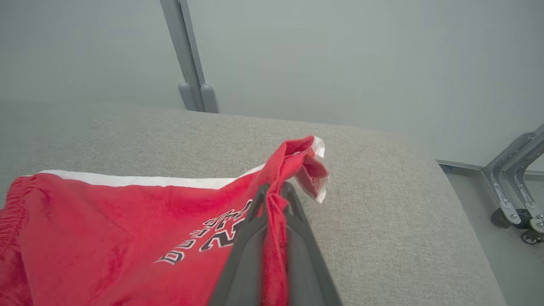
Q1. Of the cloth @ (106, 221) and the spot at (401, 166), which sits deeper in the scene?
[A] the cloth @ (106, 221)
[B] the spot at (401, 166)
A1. B

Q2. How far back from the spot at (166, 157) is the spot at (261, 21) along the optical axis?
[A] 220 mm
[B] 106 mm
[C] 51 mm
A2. A

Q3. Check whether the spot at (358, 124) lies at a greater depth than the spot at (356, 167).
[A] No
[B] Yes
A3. B

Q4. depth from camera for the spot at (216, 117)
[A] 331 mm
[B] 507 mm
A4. A

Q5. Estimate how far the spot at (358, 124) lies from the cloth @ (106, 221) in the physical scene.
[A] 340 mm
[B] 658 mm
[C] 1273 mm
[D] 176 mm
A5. B

